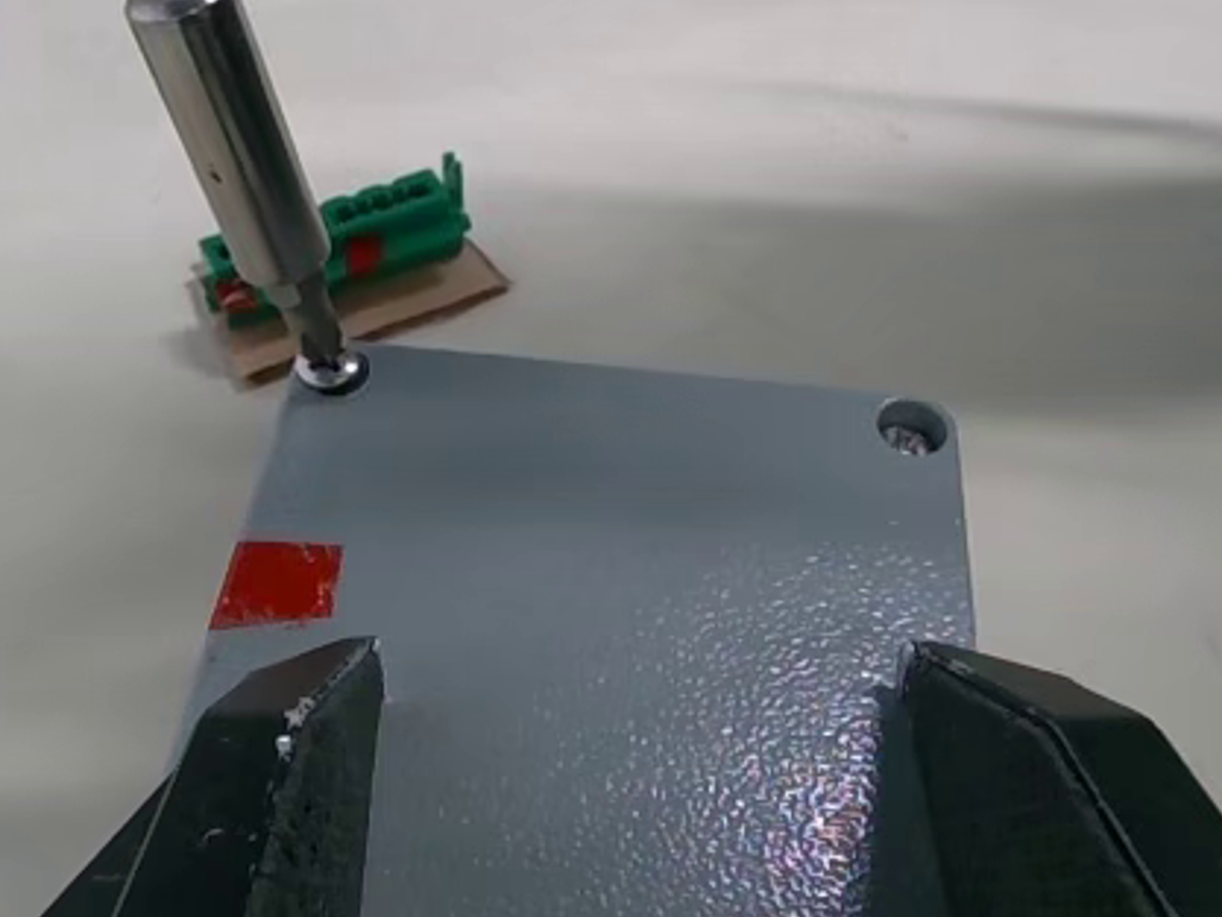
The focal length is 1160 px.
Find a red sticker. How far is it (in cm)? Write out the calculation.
Location: (282, 581)
Edges: (224, 585), (335, 585)
Size in the image = 335 - 224 = 111 px
Real size ≈ 1.1 cm
Depth = focal length × real size / size in the image = 1160 × 1.1 / 111 = 11.5 cm
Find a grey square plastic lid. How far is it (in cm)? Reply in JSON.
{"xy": [640, 590], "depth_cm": 10.9}
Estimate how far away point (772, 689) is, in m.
0.10
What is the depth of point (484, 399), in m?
0.12
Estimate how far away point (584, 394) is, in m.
0.12
